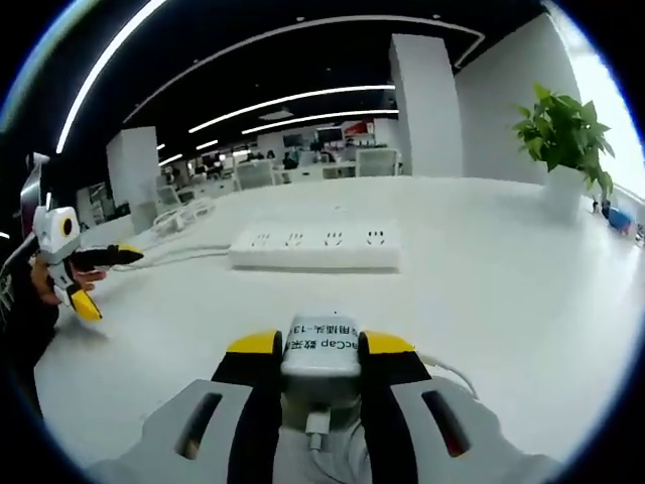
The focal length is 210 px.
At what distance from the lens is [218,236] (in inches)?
15.15

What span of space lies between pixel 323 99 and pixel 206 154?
323.2 cm

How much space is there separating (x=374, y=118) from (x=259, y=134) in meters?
3.04

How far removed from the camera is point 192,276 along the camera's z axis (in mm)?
258

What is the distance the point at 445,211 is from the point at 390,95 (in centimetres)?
518.6

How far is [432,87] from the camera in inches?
77.13

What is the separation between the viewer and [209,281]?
24.4 cm

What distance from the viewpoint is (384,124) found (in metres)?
4.94

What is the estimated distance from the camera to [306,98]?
13.354ft

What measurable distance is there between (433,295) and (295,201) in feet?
1.58

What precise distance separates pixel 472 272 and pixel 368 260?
0.13m

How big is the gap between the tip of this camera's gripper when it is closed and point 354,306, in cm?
5.4

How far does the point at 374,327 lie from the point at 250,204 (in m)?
0.60

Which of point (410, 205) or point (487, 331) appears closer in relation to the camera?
point (487, 331)

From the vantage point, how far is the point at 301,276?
0.24m

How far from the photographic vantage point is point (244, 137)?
4637 mm

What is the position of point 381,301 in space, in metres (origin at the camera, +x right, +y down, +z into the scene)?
(0.054, 0.054, 0.181)

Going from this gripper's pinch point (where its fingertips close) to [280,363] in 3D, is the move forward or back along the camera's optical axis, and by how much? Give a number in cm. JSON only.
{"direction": "back", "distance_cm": 4.3}

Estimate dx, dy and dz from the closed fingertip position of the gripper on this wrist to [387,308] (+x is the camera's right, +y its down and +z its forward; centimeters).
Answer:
(4.6, 0.2, 4.3)

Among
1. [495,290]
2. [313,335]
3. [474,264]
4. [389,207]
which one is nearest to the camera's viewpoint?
[313,335]

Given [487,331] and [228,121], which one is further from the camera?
[228,121]

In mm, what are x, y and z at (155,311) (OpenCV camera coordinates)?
(-189, 80, 180)

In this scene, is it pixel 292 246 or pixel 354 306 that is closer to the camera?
pixel 354 306

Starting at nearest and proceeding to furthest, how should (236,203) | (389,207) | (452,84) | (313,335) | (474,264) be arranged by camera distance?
1. (313,335)
2. (474,264)
3. (389,207)
4. (236,203)
5. (452,84)

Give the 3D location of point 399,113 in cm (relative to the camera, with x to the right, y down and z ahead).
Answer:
(112.4, -183.2, 250.5)

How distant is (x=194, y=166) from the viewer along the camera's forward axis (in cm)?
465.9

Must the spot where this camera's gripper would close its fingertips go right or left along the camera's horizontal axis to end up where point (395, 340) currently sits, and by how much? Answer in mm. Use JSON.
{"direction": "right", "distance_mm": 25}
